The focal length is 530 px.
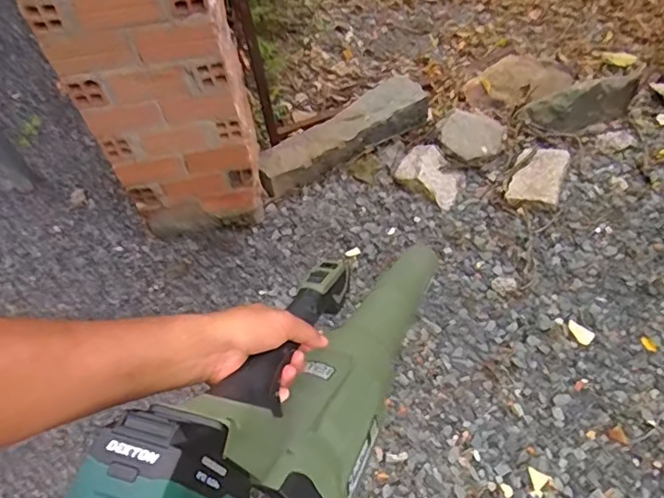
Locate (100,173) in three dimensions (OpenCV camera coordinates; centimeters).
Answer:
(-81.1, -26.3, 186.1)

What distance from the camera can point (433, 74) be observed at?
2.298 metres

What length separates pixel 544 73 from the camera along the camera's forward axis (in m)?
2.153

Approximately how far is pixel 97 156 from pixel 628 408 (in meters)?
1.844

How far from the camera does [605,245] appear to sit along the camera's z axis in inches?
62.51

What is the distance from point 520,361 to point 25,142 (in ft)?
5.926

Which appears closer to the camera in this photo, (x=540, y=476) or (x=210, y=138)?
(x=540, y=476)

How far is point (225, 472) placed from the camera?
379mm

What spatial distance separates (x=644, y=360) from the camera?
1374 mm

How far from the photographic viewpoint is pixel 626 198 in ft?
5.503

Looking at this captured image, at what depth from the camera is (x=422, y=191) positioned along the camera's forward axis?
1.750 metres

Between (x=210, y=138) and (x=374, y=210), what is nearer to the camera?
(x=210, y=138)

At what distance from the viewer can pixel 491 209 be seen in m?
1.699

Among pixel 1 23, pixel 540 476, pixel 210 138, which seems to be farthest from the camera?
pixel 1 23

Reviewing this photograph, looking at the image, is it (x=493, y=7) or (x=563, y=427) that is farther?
(x=493, y=7)

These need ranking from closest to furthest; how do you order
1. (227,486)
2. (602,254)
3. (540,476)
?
(227,486) → (540,476) → (602,254)

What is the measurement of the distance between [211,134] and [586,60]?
1797 mm

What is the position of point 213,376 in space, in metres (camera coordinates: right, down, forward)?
(-0.102, 0.110, 0.461)

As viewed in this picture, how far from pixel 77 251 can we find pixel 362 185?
3.087ft

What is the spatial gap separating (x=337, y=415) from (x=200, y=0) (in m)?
0.880

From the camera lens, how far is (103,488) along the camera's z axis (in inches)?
13.02

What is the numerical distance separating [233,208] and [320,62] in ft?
3.656

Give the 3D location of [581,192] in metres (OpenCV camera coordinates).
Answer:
(0.791, -0.180, 1.689)
